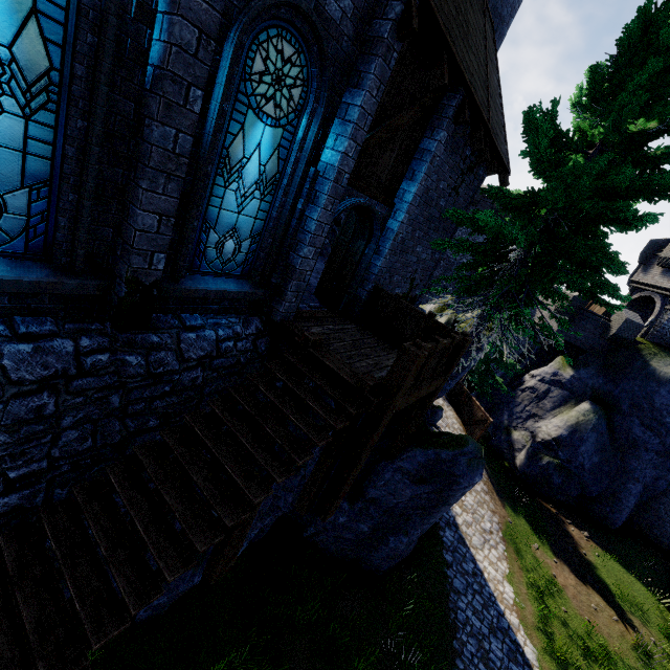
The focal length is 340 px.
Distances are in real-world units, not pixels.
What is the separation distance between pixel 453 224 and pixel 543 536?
16675mm

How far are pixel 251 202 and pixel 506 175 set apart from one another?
10.4m

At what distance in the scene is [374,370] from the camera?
22.6 feet

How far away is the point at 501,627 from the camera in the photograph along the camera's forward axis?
39.1 ft

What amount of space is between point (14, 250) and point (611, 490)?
28.4 metres

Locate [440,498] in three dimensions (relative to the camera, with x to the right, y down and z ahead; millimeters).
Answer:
(3023, 4707, 9625)

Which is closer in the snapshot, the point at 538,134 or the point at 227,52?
the point at 227,52

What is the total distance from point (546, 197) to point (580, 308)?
20120mm

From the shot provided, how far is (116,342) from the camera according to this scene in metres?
4.68

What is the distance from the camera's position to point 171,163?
391 cm

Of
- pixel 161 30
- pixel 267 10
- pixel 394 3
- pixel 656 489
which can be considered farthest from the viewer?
pixel 656 489

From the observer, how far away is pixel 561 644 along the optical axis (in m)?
12.3

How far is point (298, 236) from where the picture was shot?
21.2 ft

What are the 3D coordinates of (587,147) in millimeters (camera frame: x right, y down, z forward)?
(7116, -5289, 9430)

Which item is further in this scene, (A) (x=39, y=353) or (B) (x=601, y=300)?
(B) (x=601, y=300)

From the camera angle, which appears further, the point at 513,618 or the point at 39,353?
the point at 513,618

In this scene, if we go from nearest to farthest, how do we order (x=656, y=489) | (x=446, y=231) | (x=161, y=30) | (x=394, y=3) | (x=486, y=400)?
1. (x=161, y=30)
2. (x=394, y=3)
3. (x=446, y=231)
4. (x=656, y=489)
5. (x=486, y=400)

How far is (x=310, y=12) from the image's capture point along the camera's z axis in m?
4.46

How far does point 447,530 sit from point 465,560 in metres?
1.29

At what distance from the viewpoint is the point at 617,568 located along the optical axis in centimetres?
1708

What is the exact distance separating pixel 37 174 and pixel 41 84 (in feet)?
2.74

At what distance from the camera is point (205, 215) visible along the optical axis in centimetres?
510

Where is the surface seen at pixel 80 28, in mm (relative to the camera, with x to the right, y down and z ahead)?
(-2400, -2883, 3154)
